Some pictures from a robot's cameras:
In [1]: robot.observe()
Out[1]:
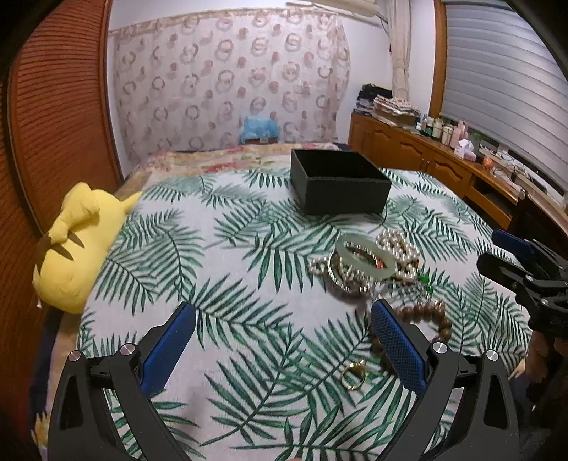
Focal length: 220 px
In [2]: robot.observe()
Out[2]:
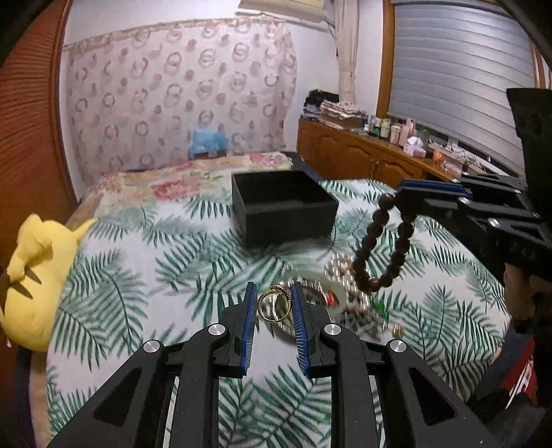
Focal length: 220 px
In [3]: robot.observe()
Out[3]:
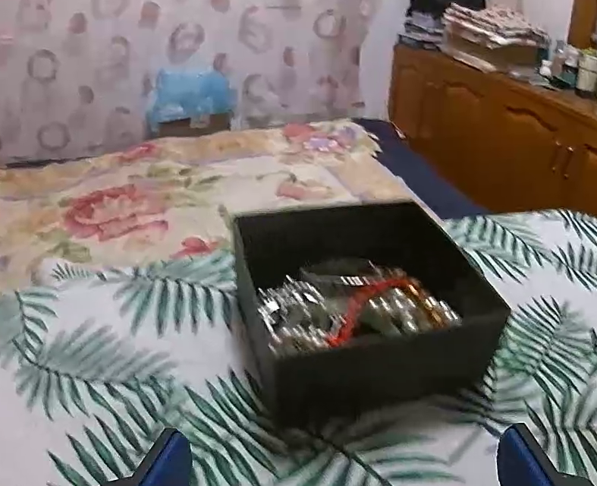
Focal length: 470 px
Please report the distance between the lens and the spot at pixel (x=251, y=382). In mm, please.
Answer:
253 mm
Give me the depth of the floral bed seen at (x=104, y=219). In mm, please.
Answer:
1019 mm
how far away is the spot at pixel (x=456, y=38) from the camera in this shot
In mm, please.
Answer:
1751 mm
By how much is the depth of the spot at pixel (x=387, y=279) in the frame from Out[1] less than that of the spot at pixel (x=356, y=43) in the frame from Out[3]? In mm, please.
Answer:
1848 mm
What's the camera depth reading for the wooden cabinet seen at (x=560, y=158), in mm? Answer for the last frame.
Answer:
1344 mm
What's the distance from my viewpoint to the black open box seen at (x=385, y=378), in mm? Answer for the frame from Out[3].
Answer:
221 mm
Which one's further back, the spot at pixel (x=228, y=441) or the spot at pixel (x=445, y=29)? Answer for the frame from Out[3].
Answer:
the spot at pixel (x=445, y=29)
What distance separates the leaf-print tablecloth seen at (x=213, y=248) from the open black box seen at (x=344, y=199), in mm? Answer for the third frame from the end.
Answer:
183 mm
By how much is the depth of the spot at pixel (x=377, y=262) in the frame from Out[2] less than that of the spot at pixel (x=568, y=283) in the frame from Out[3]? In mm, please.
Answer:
69 mm
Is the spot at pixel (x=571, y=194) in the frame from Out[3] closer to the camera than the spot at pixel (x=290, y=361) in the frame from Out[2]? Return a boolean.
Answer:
false
